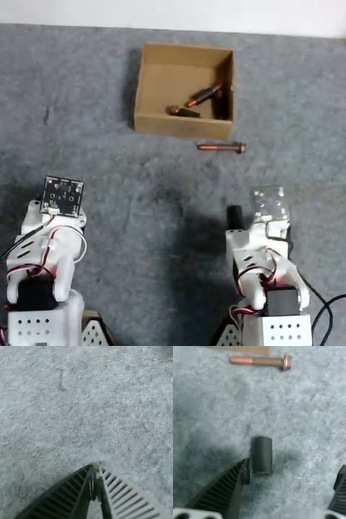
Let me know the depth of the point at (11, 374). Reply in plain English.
About 32.6 centimeters.

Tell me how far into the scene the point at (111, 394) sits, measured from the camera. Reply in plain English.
24.8 centimeters or so.

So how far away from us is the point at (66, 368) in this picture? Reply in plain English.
About 29.7 centimeters.

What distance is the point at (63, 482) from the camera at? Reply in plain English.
Depth: 11.4 centimeters.

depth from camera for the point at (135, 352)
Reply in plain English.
Roughly 27.3 centimeters from the viewpoint.

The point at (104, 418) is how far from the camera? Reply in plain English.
Somewhere near 23.4 centimeters.

